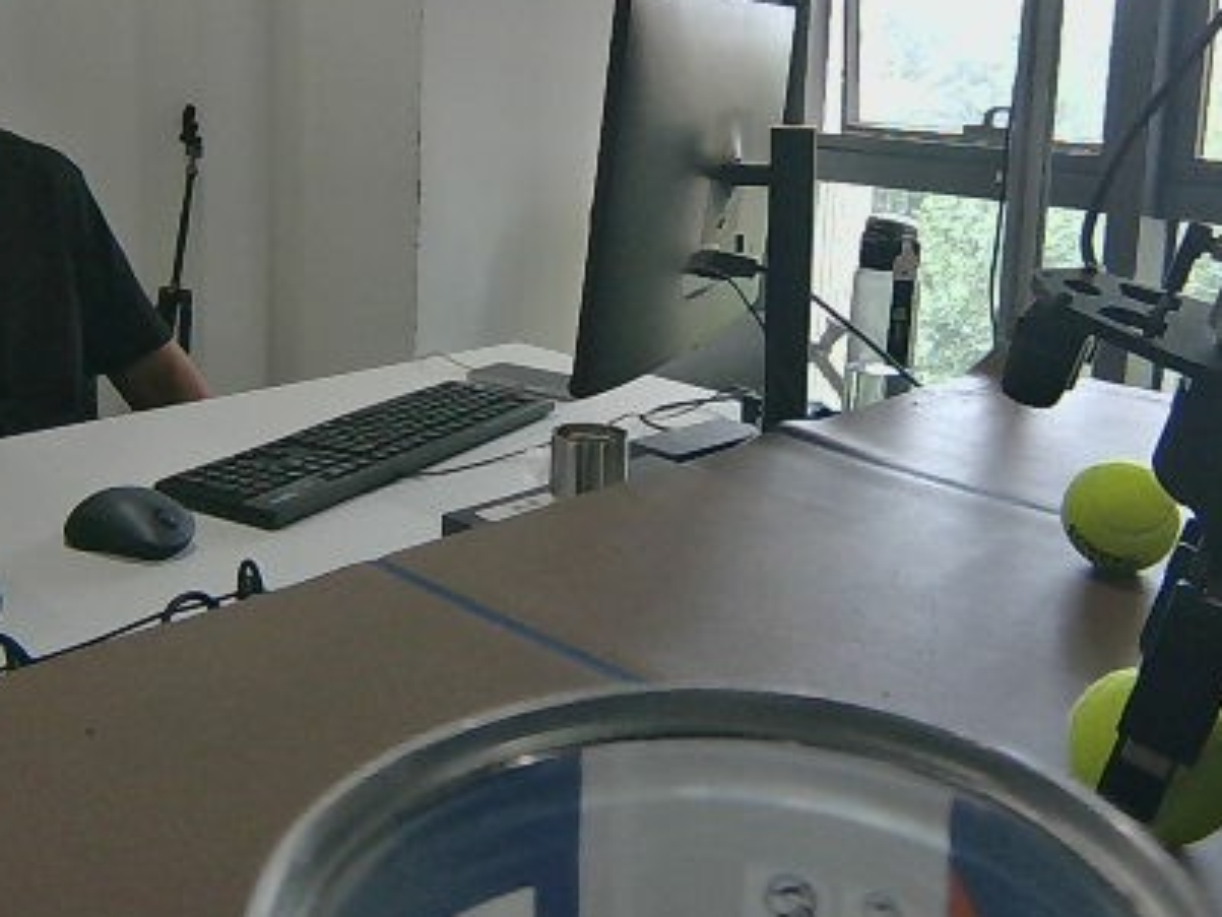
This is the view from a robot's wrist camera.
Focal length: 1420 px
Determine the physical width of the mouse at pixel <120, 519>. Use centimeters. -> 6.0 cm
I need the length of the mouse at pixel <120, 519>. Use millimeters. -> 94 mm
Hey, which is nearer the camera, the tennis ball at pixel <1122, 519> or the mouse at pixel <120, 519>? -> the tennis ball
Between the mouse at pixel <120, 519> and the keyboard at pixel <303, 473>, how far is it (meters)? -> 0.187 m
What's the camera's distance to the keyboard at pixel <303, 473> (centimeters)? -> 124.9 cm
